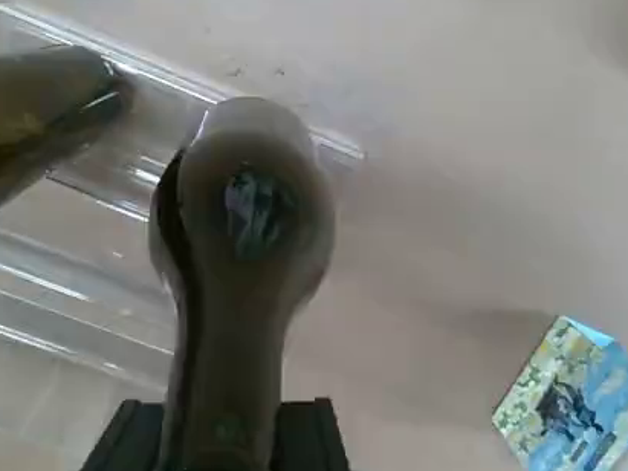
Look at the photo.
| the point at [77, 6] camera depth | 16.8 inches |
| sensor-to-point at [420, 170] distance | 19.1 inches |
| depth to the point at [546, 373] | 20.7 inches |
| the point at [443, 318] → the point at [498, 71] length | 8.3 inches |
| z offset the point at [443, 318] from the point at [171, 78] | 3.2 inches |
